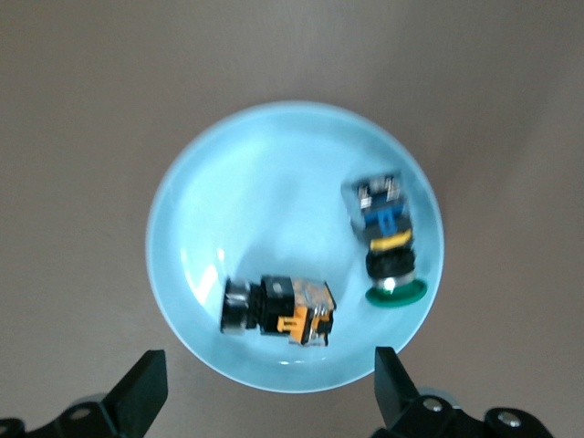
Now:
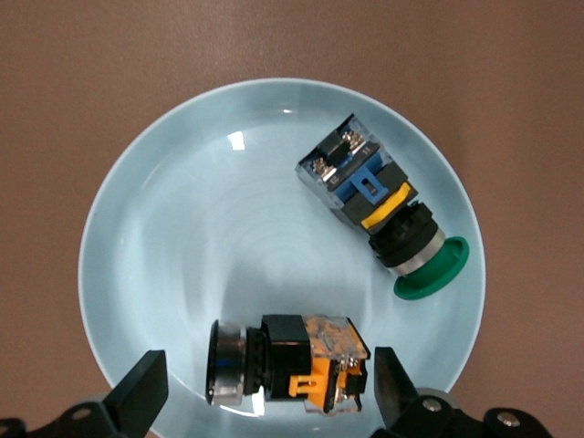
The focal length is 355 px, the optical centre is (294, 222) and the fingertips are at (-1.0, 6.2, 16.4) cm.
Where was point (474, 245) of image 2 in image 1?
[430, 291]
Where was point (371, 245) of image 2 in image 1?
[367, 258]
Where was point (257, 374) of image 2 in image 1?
[256, 314]
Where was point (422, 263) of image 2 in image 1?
[392, 286]
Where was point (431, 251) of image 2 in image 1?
[402, 281]
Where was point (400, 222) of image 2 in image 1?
[393, 253]
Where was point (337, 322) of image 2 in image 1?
[316, 285]
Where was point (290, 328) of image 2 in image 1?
[281, 285]
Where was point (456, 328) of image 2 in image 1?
[392, 337]
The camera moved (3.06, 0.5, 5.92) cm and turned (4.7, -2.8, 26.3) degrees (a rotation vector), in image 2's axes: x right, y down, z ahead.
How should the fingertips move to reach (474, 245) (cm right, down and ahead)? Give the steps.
In image 1: (430, 291)
Lens distortion: small
Corrected for the turn = (430, 291) rotated by (-4.7, 2.8, -26.3) degrees = (475, 248)
Disparity in y = 248 - 245 = 3 px, too small to triangulate
Depth by eye ≈ 15.8 cm
Right of the camera = (x - centre x) * depth / focal length = (474 - 294) * 15.8 / 355 = 8.0 cm
Down from the camera = (y - centre y) * depth / focal length = (245 - 222) * 15.8 / 355 = 1.0 cm
Offset = (right, down, depth) - fingertips = (8.0, 1.0, 15.8) - (-1.0, 6.2, 16.4) = (9.0, -5.2, -0.6) cm
Between the fingers? no
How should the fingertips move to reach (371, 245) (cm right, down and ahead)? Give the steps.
In image 1: (367, 258)
Lens distortion: small
Corrected for the turn = (367, 258) rotated by (-4.7, 2.8, -26.3) degrees = (401, 246)
Disparity in x = 401 - 371 = 30 px
Pixels from centre = 401 - 294 = 107 px
Depth = (focal length * move right - pixels from centre * move ahead) / disparity = (355 * 3.06 - 107 * 5.92) / 30 = (1086.3 - 633.44) / 30 = 452.86 / 30 = 15.1 cm
Right of the camera = (x - centre x) * depth / focal length = (371 - 294) * 15.1 / 355 = 3.3 cm
Down from the camera = (y - centre y) * depth / focal length = (245 - 222) * 15.1 / 355 = 1.0 cm
Offset = (right, down, depth) - fingertips = (3.3, 1.0, 15.1) - (-1.0, 6.2, 16.4) = (4.3, -5.2, -1.3) cm
Between the fingers? no
